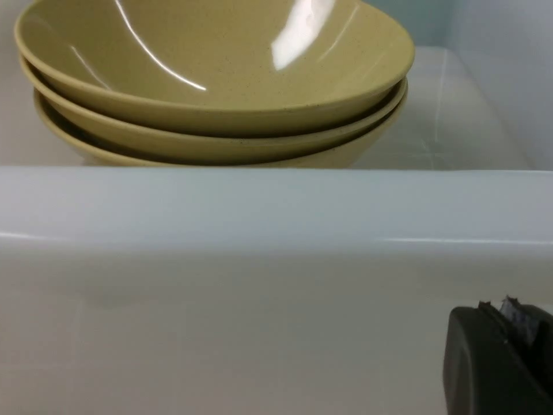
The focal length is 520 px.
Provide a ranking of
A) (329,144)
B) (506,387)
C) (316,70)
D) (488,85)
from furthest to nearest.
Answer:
(488,85)
(316,70)
(329,144)
(506,387)

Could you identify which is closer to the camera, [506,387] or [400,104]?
[506,387]

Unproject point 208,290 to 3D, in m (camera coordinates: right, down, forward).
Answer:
(-0.017, 0.021, 0.130)

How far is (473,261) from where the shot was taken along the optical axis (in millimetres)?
121

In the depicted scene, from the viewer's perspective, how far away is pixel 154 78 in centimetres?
37.7

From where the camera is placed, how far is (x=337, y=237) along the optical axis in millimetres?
120

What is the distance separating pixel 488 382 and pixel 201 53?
0.356m

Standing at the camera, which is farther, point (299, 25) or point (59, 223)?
point (299, 25)

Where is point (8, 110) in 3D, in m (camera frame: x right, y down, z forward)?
(-0.144, -0.052, 0.288)

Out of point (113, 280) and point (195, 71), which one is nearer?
point (113, 280)

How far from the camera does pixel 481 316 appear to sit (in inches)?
4.11

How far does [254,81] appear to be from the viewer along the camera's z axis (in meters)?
0.397

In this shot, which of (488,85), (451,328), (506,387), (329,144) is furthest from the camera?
(488,85)

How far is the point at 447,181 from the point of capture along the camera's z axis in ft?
0.432

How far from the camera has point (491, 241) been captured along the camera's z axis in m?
0.120

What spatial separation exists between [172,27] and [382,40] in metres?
0.153

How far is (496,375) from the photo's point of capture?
0.282ft

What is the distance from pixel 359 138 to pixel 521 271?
0.145 metres

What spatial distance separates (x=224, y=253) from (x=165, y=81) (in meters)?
0.288

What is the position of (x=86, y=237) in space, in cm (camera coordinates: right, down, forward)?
(-4.3, 0.7, 12.0)

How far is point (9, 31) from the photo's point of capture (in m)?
0.288

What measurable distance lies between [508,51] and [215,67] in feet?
0.861
